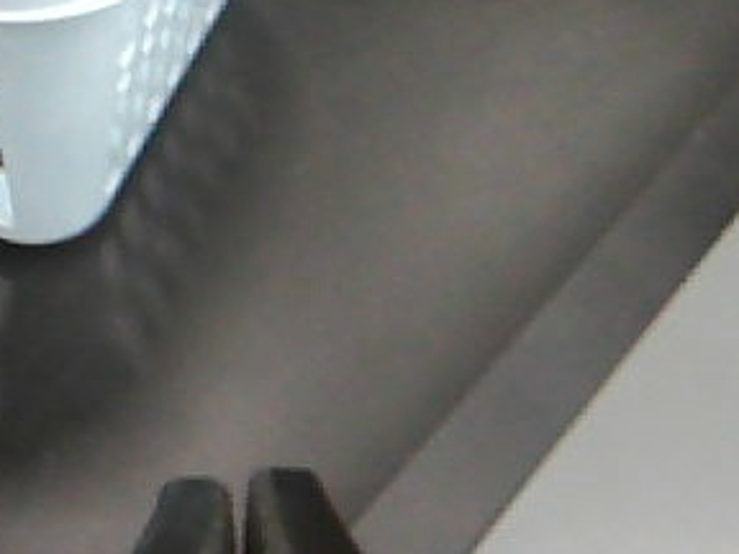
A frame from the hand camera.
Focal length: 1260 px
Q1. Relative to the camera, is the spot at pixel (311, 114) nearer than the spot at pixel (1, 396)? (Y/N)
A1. N.

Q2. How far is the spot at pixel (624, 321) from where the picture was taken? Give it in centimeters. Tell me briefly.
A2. Roughly 34.9cm from the viewpoint.

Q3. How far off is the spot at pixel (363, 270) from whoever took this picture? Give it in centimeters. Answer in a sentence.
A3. It's 42.5cm away.

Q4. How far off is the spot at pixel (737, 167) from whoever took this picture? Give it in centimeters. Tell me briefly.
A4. Close to 38.4cm.

